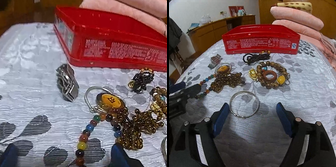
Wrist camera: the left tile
Checking: how far is the box near <112, 47> from the metal watch near <67, 83>?
a) 15.1 centimeters b) 10.4 centimeters c) 21.9 centimeters d) 31.8 centimeters

b

need width of the metal watch near <67, 83>
In centimeters, please.

2.2 centimeters

For this image, determine the depth of the amber pendant near <109, 100>.
a) 3.9 centimeters b) 17.0 centimeters c) 10.4 centimeters d) 6.4 centimeters

b

What is the distance between the camera and the box near <112, 47>?
a) 7.7 centimeters b) 12.9 centimeters c) 21.4 centimeters

c

